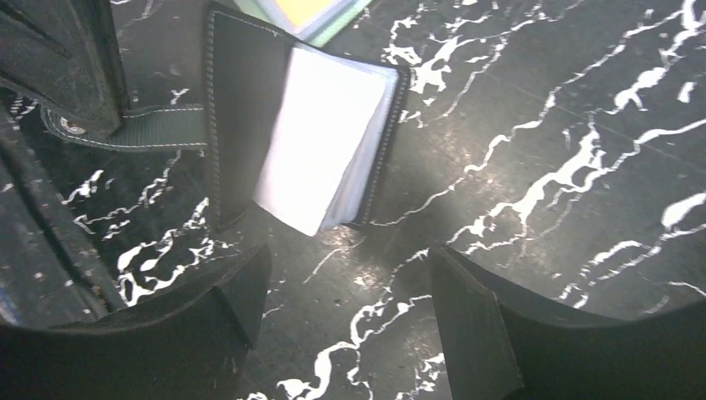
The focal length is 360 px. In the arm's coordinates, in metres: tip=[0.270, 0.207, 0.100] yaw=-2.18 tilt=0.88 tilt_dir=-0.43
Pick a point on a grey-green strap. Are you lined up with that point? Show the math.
Grey-green strap: pixel (141, 129)
Spot straight below the gripper: (376, 232)
Offset right in the image ~ -0.097 m
Offset up in the image ~ 0.053 m
Image right, in the arm's axes = (cos(yaw), sin(yaw)) = (cos(-2.18), sin(-2.18)) = (-0.572, -0.820)
Image up, in the arm's axes = (-sin(yaw), cos(yaw)) = (0.820, -0.572)
Move = offset right * image right + offset up * image up = -0.097 * (-0.572, -0.820) + 0.053 * (0.820, -0.572) = (0.099, 0.049) m
New position = tip + move = (0.270, 0.207) + (0.099, 0.049) = (0.369, 0.256) m
Distance to move = sqrt(0.099**2 + 0.049**2) = 0.110 m
Lined up (within 0.02 m)? 0.110 >= 0.02, so no
